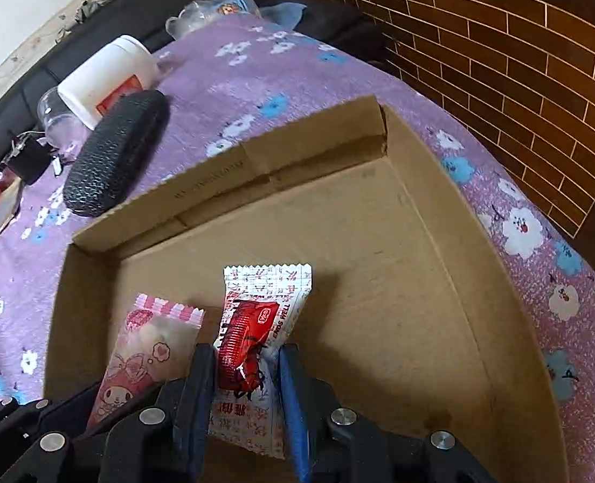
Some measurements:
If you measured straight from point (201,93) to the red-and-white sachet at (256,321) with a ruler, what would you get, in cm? 25.9
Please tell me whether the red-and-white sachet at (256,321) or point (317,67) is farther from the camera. point (317,67)
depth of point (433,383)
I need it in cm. 11.6
